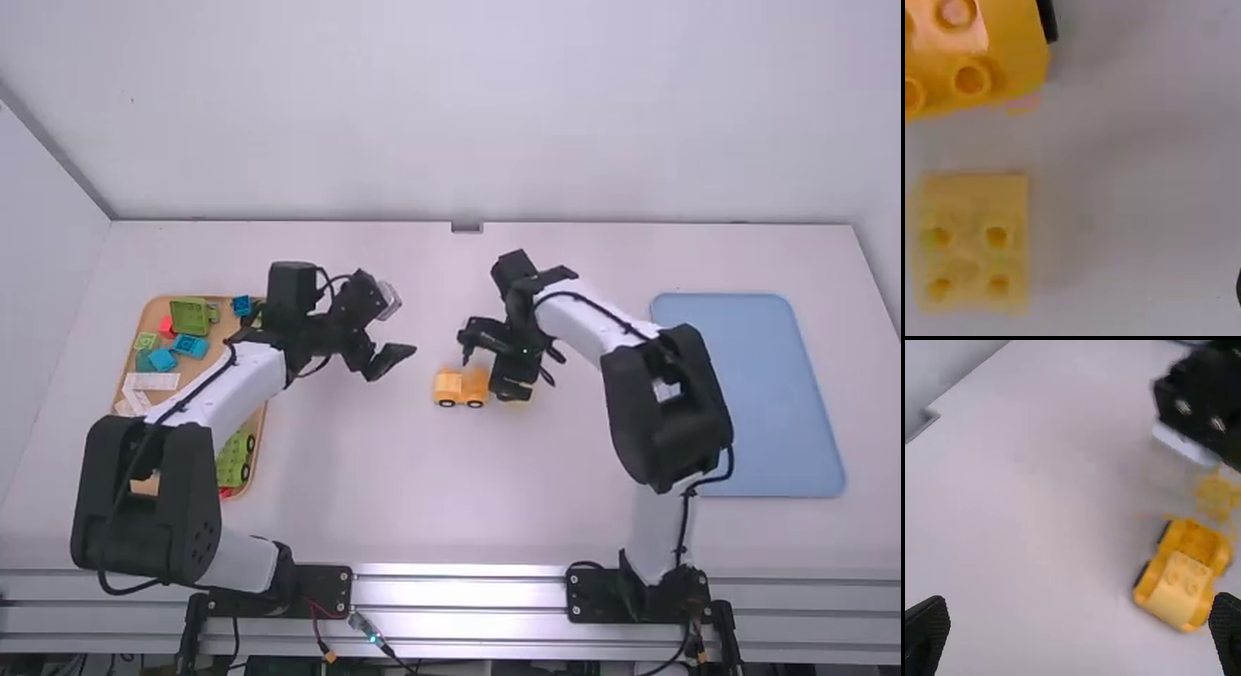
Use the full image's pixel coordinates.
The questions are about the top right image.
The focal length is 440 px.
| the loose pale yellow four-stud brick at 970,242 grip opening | 0.033 m. |
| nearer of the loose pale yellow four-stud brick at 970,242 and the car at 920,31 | The car. |
